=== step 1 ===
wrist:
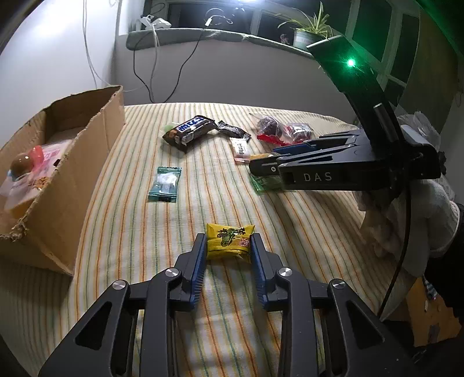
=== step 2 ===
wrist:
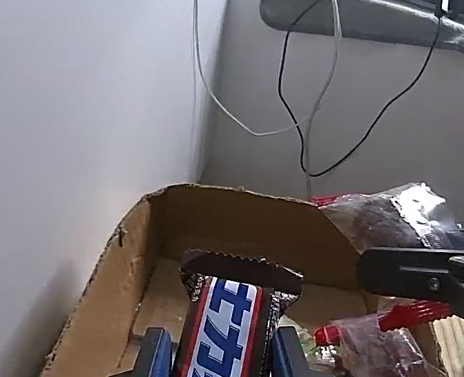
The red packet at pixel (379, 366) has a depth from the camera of 16.4cm.
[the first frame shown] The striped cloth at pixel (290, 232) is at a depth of 14.3cm.
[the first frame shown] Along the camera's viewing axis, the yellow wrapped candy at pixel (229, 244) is 11.3cm out.
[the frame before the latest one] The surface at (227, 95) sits 62.4cm from the camera.
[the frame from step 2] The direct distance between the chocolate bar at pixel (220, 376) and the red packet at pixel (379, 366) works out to 9.2cm.
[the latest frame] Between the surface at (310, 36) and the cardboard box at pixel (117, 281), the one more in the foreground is the cardboard box at pixel (117, 281).
